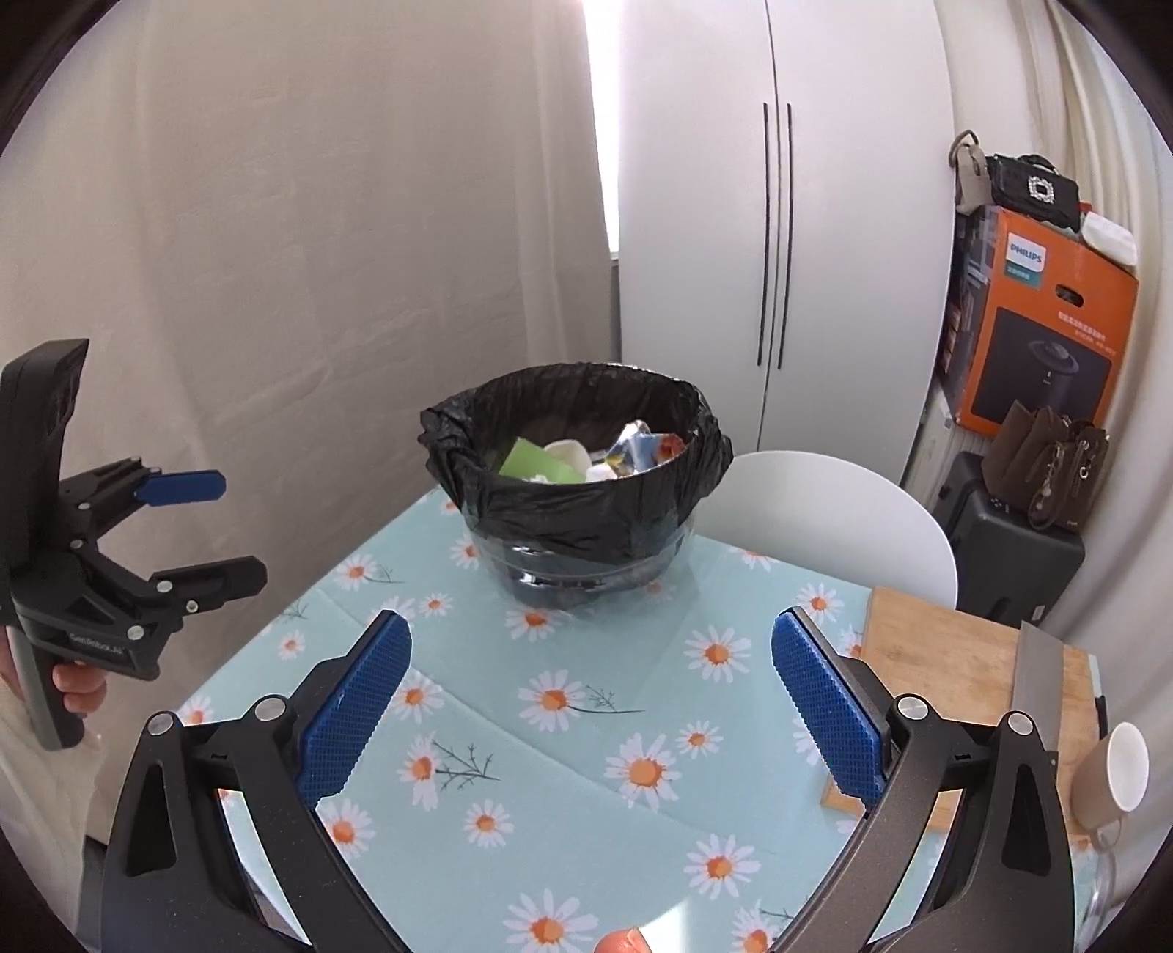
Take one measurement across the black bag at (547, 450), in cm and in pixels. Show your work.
True size ≈ 26.4 cm
Opposite edges: (421, 422), (714, 487)
Size in the image = sqrt((714 - 421)^2 + (487 - 422)^2) = 300 px
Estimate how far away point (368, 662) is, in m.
0.086
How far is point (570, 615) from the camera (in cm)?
44.6
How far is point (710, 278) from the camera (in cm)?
118.2
